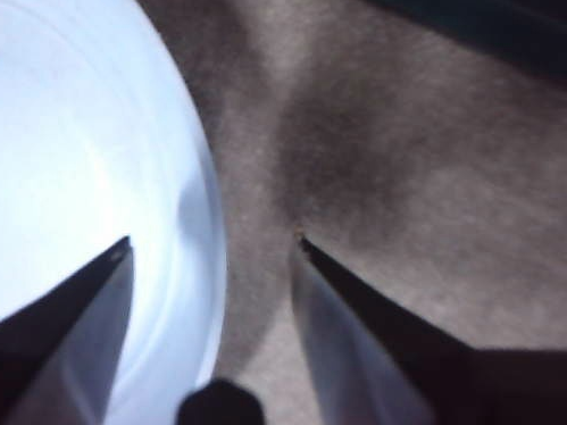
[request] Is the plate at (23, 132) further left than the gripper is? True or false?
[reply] True.
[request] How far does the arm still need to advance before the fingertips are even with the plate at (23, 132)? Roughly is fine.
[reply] 4 centimeters.
